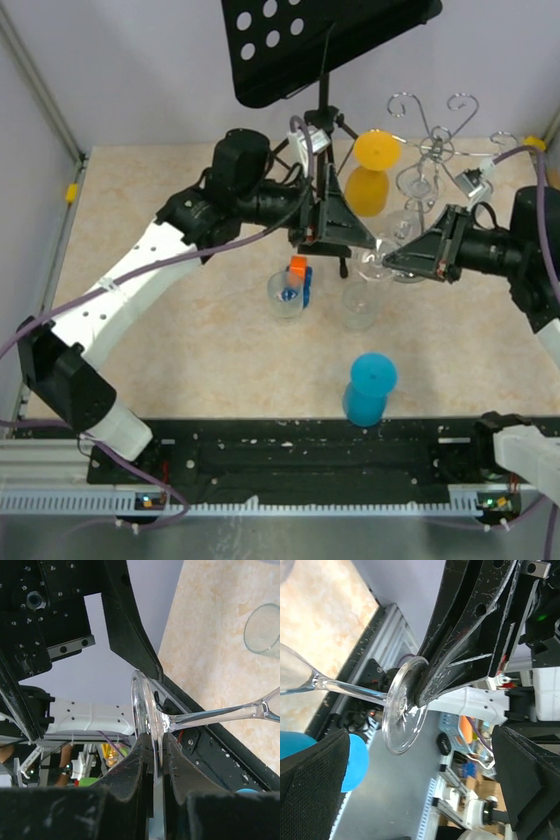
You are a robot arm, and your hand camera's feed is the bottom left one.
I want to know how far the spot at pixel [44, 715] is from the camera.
51.9 cm
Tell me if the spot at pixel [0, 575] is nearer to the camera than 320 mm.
yes
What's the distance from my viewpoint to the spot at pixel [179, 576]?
81.7 cm
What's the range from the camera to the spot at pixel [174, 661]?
75.4 cm
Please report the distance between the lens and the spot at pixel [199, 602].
65.6 cm
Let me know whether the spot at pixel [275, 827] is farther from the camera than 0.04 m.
no
